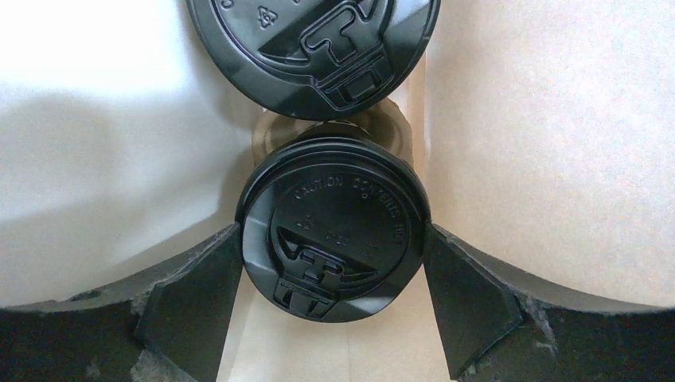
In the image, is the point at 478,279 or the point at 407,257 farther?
the point at 407,257

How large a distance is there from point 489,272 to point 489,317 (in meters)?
0.012

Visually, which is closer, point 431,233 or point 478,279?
point 478,279

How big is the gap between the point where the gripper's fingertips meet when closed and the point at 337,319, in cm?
4.3

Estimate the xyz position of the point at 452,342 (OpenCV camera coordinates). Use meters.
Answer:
(0.038, 0.049, 0.110)

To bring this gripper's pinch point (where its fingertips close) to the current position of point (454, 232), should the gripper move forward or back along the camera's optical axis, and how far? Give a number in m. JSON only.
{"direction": "forward", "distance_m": 0.046}

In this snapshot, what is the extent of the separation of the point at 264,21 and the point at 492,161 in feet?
0.406

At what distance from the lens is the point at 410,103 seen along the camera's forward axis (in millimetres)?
182

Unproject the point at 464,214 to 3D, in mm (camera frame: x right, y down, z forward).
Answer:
(71, 12, 191)

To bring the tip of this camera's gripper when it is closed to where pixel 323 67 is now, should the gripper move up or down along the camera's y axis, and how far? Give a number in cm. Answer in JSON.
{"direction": "up", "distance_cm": 6.4}

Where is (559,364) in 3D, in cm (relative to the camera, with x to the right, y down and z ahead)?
(3.9, 3.0, 6.0)

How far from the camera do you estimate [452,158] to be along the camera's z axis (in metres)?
0.185

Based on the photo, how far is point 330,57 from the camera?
127 mm

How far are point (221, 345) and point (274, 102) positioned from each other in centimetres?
9.2

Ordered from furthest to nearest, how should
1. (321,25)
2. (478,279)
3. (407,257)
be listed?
(407,257) > (321,25) > (478,279)

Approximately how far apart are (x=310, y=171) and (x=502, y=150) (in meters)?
0.096

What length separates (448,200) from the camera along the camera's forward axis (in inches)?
7.69

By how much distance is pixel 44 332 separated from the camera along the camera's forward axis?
0.048m

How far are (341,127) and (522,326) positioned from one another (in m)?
0.107

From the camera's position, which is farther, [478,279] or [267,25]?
[267,25]

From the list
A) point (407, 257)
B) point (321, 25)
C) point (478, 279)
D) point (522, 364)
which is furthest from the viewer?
point (407, 257)

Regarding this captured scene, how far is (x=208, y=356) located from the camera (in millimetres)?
107

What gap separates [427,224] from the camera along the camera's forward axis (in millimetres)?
141

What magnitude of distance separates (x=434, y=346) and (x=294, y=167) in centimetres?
12.4

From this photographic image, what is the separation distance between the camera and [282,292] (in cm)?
15.2

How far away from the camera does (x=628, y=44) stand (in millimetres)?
105

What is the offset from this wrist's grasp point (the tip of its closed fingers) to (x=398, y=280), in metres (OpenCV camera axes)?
(0.029, 0.022, 0.003)
